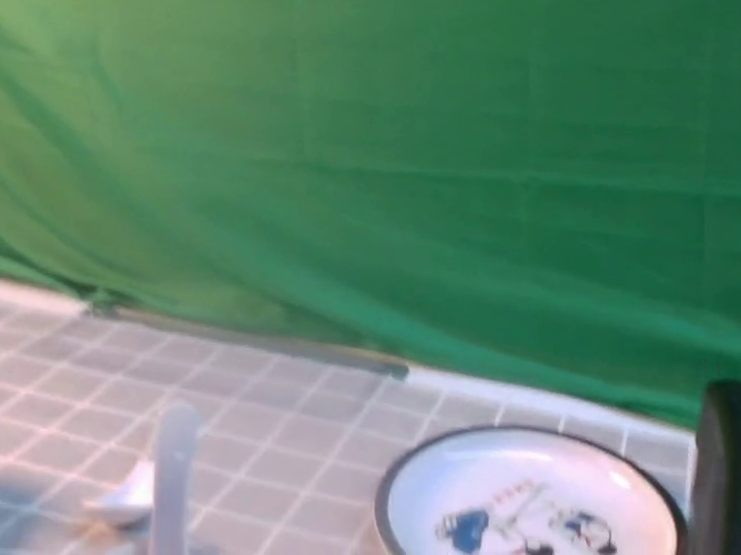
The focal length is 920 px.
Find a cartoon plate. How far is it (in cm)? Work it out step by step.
Pixel: (531, 494)
Opposite edges: (379, 489), (665, 489)
Span in pixels = 665 − 379 = 286 px
True span ≈ 17.9 cm
Depth = focal length × true span / span in pixels = 920 × 17.9 / 286 = 57.6 cm
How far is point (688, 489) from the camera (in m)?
0.622
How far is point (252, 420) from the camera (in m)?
0.651
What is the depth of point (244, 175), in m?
0.766
